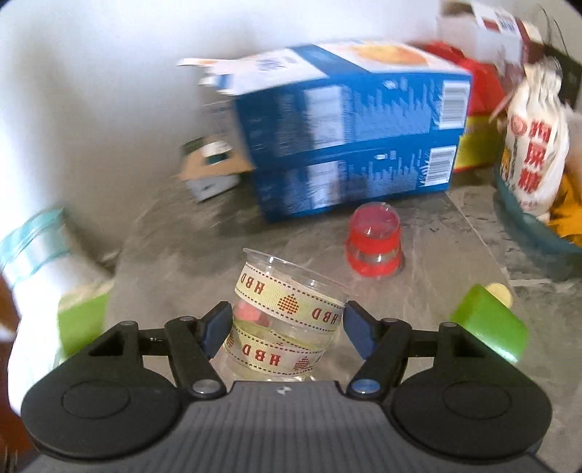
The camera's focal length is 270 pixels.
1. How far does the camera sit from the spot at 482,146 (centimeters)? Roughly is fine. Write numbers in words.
thirty-six centimetres
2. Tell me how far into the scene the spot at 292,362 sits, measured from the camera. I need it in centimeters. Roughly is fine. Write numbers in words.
twelve centimetres
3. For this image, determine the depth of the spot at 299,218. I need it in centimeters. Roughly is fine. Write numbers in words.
forty-one centimetres
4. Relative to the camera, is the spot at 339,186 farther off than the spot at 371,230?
yes
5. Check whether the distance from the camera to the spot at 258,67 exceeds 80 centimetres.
no
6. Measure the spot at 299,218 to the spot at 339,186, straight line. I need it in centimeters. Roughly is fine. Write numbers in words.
eight centimetres
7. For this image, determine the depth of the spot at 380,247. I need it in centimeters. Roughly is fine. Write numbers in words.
twenty-nine centimetres
